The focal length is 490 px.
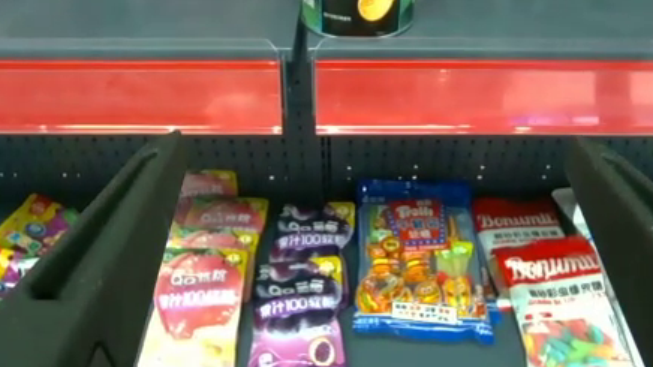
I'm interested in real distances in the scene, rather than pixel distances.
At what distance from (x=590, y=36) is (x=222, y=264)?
0.482 meters

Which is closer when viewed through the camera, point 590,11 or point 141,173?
point 141,173

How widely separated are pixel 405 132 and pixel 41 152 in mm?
617

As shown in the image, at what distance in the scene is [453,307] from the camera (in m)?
0.569

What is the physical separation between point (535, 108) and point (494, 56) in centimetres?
3.5

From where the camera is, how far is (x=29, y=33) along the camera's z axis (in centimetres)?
27.9

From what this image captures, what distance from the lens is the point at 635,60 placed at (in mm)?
241

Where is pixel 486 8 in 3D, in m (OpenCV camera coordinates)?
(0.097, -0.105, 0.286)

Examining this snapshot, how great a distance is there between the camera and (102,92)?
26.6cm

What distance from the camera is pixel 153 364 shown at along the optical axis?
55.9cm

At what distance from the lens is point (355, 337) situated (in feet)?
1.873

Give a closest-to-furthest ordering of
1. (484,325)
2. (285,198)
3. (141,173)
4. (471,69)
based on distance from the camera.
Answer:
(141,173) < (471,69) < (484,325) < (285,198)

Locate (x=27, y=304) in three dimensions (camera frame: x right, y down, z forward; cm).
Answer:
(-4.4, 1.8, 7.5)

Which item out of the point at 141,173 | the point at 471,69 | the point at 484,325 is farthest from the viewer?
the point at 484,325

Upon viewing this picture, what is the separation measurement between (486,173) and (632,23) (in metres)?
0.449

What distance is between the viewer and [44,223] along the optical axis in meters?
0.703

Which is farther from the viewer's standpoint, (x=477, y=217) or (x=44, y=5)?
(x=477, y=217)

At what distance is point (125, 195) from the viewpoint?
0.100 m

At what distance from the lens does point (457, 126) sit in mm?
257

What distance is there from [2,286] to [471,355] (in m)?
0.586

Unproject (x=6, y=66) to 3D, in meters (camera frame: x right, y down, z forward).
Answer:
(-0.170, -0.063, 0.265)

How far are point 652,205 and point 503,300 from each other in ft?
1.769
